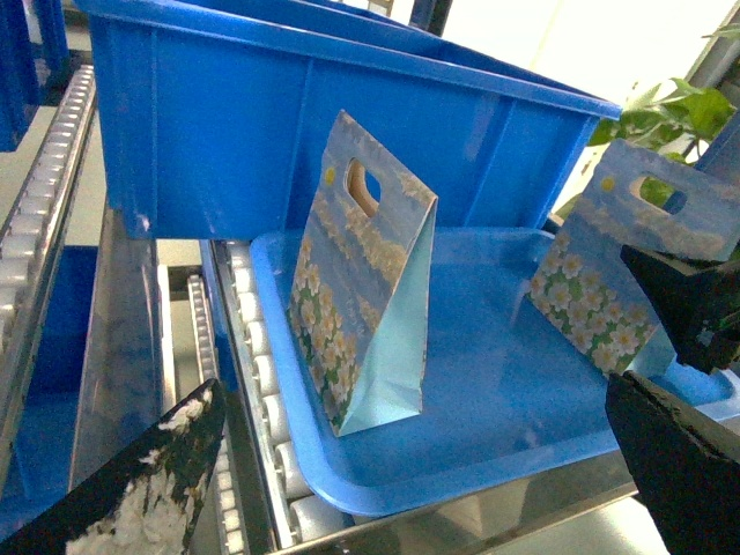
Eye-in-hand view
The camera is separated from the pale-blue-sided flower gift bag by 9.6 inches.
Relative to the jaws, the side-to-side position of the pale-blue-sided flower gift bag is 0.6 inches left.
